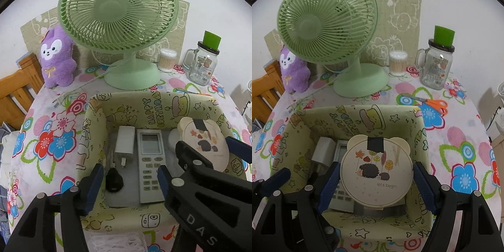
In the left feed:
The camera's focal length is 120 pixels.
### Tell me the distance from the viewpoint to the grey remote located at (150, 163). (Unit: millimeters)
170 mm

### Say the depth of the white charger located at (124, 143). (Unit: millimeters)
170 mm

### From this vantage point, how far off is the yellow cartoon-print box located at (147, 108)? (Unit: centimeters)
17.0 cm

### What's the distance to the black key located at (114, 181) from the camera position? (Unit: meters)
0.169 m

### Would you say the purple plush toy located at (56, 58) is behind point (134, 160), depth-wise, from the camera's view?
yes

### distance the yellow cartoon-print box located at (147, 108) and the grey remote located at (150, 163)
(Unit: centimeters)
8.1 cm

